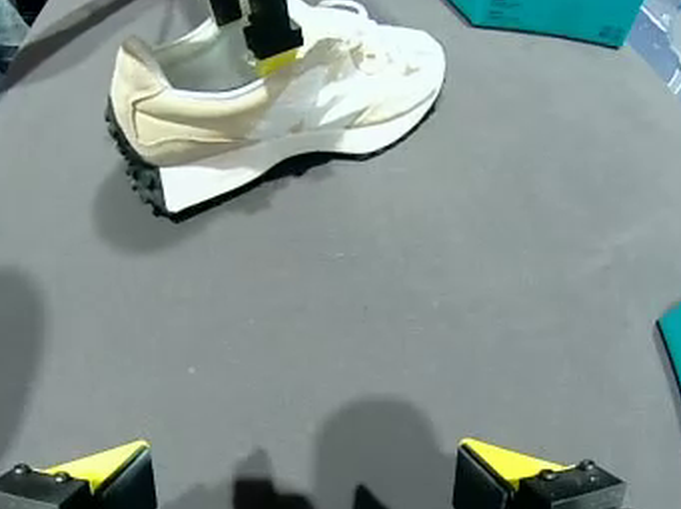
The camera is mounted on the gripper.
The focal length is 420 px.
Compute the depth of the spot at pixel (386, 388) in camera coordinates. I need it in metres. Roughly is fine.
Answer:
0.24
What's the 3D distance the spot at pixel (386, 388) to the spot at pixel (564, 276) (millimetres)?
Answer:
166
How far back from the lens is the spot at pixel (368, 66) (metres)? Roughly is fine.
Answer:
0.30
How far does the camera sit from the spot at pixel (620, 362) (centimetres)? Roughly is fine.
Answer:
26
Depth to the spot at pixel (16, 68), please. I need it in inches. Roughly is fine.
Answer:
16
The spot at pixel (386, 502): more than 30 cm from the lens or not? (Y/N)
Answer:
N
